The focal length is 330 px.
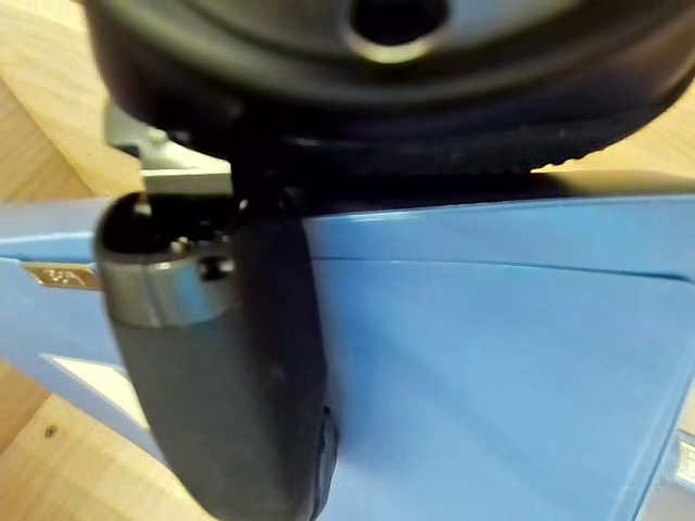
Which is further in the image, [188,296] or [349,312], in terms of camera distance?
[349,312]

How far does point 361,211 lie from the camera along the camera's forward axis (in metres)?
0.065

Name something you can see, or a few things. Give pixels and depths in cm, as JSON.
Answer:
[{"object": "folder", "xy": [488, 358], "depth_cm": 7.6}]

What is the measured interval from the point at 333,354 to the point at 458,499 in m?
0.070

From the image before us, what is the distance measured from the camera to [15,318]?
13.0 centimetres

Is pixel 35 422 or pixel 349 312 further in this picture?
pixel 35 422

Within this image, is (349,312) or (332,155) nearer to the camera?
(332,155)

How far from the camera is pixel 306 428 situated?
0.241ft

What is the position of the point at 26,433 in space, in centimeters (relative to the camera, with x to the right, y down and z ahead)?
(-37.0, 19.0, 35.7)

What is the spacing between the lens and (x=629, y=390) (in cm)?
7.4

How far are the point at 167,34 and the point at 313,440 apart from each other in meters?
0.080

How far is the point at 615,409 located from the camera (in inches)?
3.07

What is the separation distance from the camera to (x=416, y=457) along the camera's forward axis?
100 mm

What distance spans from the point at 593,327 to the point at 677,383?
0.080 feet

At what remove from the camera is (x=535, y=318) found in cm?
6.9

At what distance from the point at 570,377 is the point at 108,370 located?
0.166 meters

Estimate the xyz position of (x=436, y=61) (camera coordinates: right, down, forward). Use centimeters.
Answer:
(1.1, -2.7, 4.3)

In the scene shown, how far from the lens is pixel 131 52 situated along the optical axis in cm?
4.3
